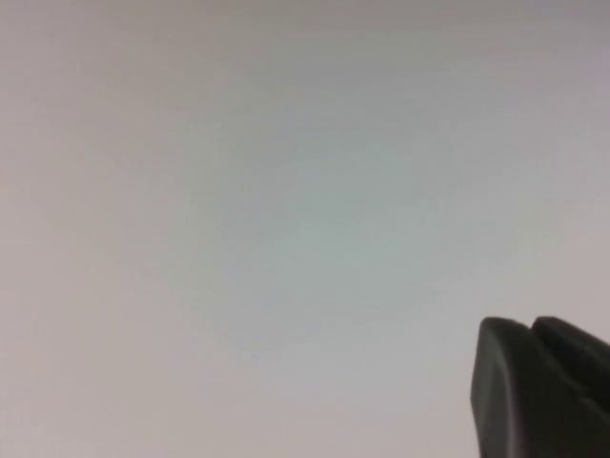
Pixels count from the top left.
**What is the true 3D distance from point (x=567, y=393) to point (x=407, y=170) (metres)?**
0.273 m

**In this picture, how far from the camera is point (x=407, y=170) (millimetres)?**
344 mm

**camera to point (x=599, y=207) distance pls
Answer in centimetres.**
35.1 cm

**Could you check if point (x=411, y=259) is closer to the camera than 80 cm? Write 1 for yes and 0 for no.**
1

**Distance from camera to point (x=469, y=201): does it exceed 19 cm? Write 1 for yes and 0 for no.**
1

